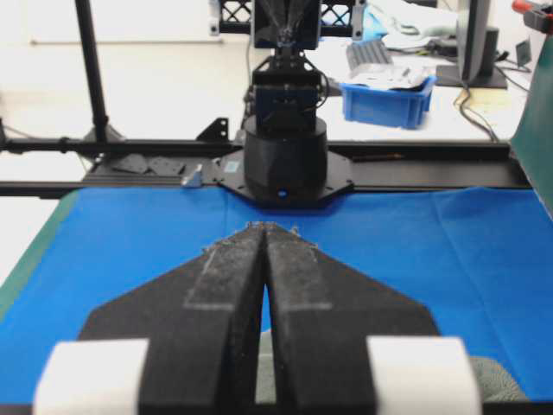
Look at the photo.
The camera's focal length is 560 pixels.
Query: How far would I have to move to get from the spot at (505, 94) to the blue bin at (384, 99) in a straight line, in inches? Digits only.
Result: 14.8
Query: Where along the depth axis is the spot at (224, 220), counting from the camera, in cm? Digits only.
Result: 72.0
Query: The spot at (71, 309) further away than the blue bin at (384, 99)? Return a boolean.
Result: False
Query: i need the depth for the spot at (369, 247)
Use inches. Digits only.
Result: 26.5
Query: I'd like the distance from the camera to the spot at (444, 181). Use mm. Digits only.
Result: 832
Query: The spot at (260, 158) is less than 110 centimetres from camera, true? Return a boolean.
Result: True
